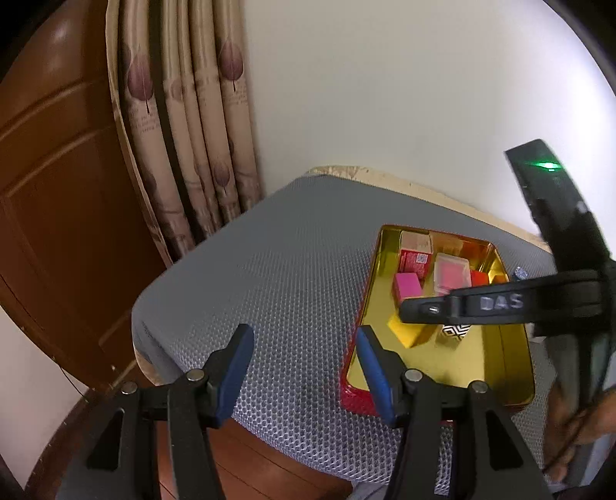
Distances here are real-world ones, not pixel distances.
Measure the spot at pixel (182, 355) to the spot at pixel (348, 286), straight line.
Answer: 218 mm
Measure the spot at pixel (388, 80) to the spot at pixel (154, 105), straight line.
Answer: 564 mm
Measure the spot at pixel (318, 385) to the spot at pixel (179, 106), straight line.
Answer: 669 mm
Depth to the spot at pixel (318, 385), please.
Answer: 204 mm
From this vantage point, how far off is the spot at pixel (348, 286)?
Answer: 299 mm
